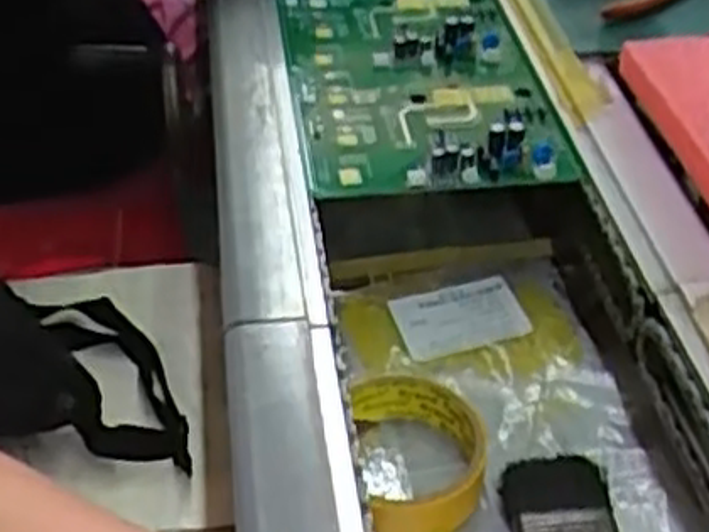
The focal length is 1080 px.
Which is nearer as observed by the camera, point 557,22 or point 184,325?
point 557,22

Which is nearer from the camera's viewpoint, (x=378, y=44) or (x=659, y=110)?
(x=659, y=110)

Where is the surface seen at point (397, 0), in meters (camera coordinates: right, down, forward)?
(0.032, -0.196, 0.797)

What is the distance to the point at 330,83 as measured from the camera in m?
0.720

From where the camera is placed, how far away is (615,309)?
57.3 centimetres

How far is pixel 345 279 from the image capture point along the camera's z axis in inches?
26.61

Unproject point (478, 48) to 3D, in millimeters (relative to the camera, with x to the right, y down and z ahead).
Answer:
(85, -149, 736)

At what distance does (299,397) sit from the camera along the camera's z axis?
471 millimetres

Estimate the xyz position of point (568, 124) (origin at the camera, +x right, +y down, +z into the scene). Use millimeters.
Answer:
(132, -88, 665)

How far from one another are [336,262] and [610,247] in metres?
0.173

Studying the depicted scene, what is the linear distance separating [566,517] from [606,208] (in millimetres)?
176

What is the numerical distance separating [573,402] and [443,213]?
0.614 ft

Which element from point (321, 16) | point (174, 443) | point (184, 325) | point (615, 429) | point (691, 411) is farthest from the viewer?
point (184, 325)

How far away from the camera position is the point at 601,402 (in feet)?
1.941

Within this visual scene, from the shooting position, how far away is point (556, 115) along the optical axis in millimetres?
680

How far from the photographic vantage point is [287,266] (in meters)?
0.547

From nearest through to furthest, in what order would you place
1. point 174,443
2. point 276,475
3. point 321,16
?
1. point 276,475
2. point 174,443
3. point 321,16

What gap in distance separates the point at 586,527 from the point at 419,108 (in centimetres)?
29.0

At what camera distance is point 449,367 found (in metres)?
0.617

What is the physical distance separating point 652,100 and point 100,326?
17.70 inches

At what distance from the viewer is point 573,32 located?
74.6 cm

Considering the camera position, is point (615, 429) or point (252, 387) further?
point (615, 429)

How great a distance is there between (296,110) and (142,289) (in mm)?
290
